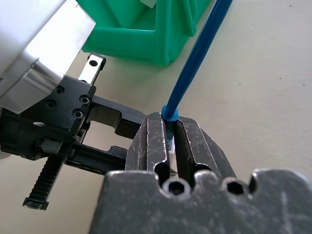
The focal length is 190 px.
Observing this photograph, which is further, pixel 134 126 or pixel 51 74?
pixel 134 126

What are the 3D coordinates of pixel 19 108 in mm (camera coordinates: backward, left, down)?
(-73, 51, -3)

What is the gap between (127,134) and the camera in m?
0.135

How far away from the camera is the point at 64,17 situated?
67 millimetres

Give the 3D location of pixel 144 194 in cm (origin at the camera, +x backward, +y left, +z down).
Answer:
(-4.5, 0.2, 1.8)

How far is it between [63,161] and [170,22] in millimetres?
133

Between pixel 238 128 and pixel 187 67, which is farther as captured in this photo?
pixel 238 128

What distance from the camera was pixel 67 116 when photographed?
97mm

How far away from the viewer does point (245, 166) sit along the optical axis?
12.3 centimetres

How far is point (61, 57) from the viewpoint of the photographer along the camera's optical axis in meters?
0.072

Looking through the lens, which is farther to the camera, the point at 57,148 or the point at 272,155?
the point at 272,155

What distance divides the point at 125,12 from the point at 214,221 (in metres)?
0.246

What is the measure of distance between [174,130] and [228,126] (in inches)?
2.44

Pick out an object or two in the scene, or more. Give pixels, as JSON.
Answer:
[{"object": "blue cable", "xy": [195, 63]}]

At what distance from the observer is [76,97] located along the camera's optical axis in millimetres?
104

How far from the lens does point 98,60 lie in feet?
0.444

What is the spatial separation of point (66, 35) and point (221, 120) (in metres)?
0.115

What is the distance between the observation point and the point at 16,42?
0.194ft
